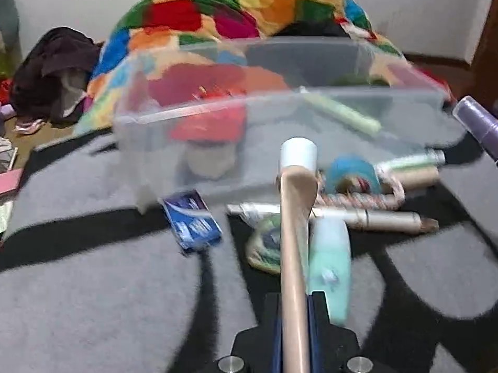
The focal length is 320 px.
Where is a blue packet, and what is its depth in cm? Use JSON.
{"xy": [196, 229], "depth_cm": 19.5}
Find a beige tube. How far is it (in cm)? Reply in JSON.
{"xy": [298, 161], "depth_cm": 14.8}
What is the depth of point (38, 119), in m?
0.704
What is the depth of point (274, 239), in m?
0.188
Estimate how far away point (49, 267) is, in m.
0.168
